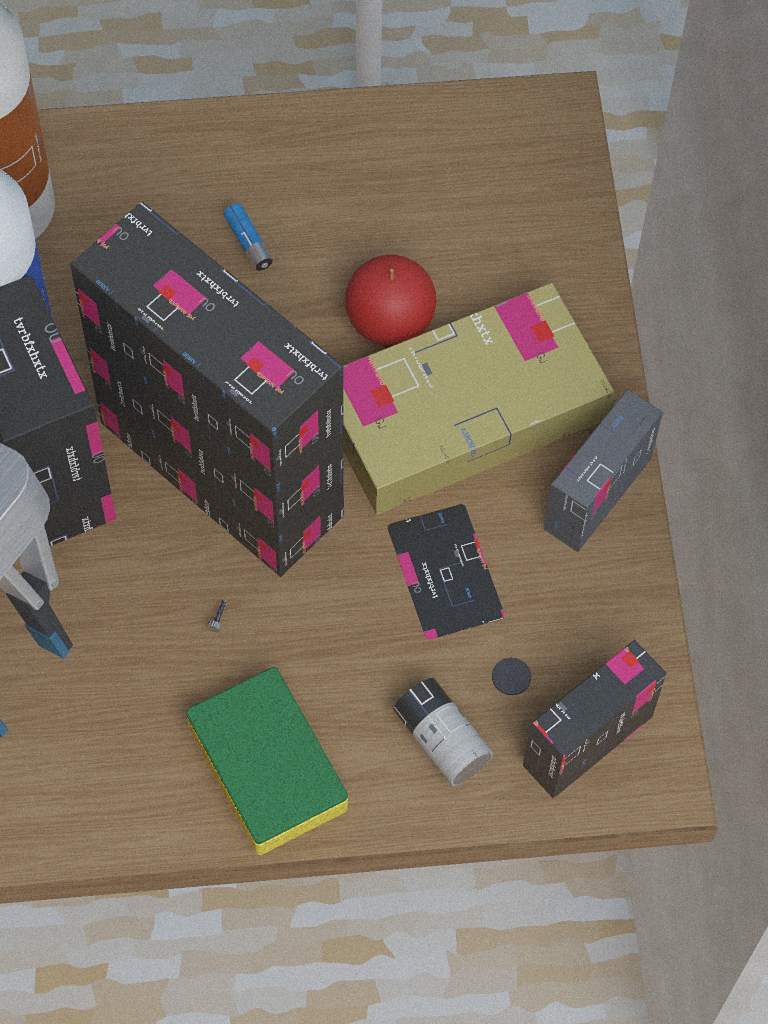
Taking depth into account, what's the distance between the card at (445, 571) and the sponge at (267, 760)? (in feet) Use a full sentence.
The segment joining the card at (445, 571) and the sponge at (267, 760) has a length of 0.6 feet.
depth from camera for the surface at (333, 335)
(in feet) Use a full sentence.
The estimated depth of the surface at (333, 335) from the camera is 5.4 feet.
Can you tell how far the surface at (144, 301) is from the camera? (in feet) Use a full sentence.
In camera coordinates, the surface at (144, 301) has a depth of 4.7 feet.
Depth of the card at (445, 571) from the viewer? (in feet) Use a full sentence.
The card at (445, 571) has a depth from the camera of 5.2 feet.
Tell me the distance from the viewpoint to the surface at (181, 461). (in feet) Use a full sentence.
The distance from the camera to the surface at (181, 461) is 5.1 feet.
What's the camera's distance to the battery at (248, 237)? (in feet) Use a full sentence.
From the viewpoint of this photo, the battery at (248, 237) is 5.5 feet away.
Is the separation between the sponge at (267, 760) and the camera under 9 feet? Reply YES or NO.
YES.
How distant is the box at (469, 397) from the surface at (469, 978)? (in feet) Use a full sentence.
Taking depth into account, the surface at (469, 978) and the box at (469, 397) are 2.9 feet apart.
